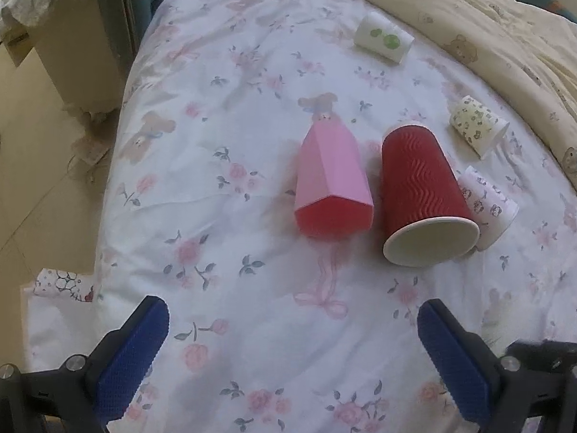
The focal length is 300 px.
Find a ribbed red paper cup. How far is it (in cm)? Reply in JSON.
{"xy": [424, 196], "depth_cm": 21.2}
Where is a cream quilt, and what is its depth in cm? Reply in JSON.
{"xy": [506, 15], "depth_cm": 52.9}
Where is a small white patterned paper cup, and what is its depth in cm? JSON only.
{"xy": [489, 206], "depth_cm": 24.0}
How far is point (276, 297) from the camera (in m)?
0.228
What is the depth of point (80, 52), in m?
0.496
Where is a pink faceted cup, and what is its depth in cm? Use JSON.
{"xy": [334, 187], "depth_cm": 21.2}
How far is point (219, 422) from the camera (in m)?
0.172
